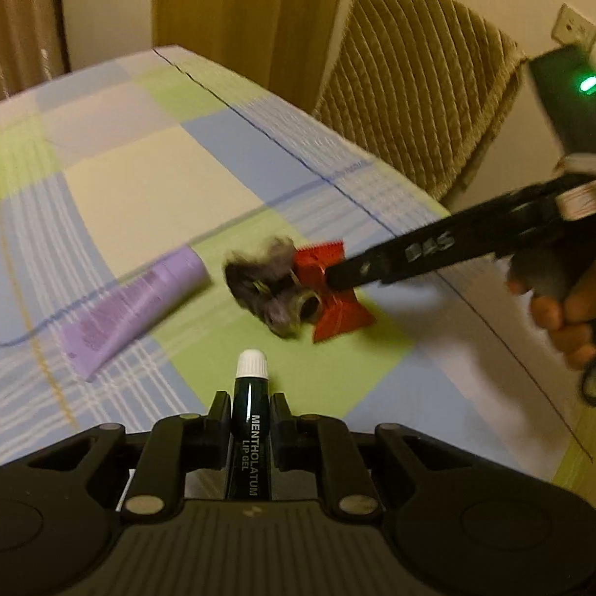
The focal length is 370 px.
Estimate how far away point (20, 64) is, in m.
0.902
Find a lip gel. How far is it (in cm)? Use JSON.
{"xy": [250, 406], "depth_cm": 14.0}
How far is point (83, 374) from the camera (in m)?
0.213
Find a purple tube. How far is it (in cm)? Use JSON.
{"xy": [135, 313], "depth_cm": 22.4}
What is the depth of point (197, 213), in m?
0.299
